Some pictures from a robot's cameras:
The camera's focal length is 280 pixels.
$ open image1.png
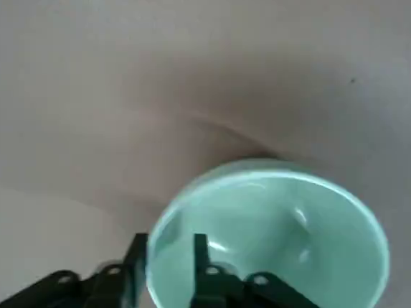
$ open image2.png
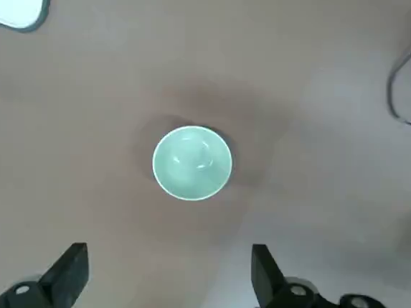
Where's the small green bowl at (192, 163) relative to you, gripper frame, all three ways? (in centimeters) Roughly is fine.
1 centimeter to the right, 0 centimeters up and 31 centimeters forward to get there.
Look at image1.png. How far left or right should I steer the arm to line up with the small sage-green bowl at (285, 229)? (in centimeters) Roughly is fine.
7 centimeters to the right, roughly.
